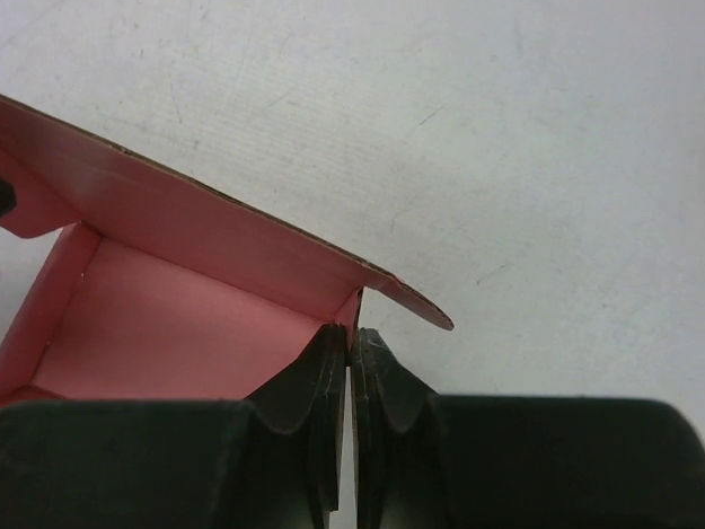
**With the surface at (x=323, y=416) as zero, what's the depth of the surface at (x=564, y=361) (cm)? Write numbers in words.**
Seventeen centimetres.

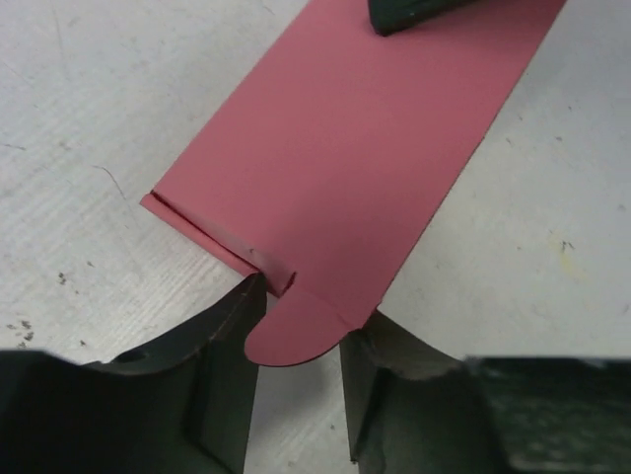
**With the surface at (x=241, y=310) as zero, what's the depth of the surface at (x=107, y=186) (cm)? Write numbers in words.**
Six centimetres.

